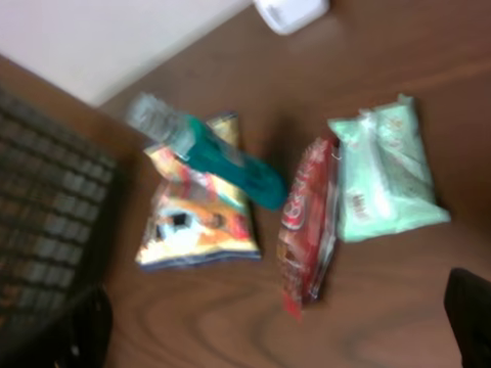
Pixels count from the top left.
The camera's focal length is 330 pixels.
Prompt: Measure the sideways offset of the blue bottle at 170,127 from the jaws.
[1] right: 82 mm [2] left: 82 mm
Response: [2] left: 82 mm

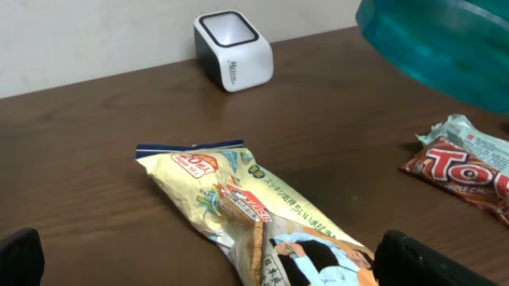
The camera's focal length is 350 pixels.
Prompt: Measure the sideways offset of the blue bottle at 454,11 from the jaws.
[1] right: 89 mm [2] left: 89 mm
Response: [1] right: 89 mm

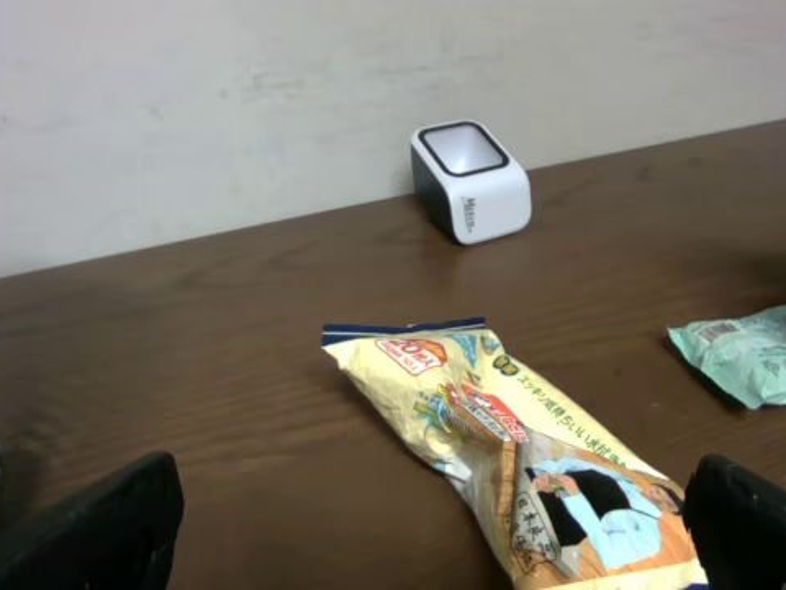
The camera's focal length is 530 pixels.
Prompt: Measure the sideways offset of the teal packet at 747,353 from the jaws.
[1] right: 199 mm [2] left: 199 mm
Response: [1] right: 199 mm

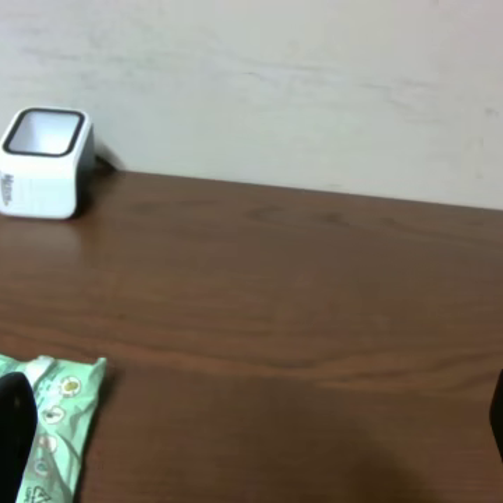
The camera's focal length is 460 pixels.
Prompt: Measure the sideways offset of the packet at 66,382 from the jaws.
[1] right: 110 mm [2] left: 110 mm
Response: [2] left: 110 mm

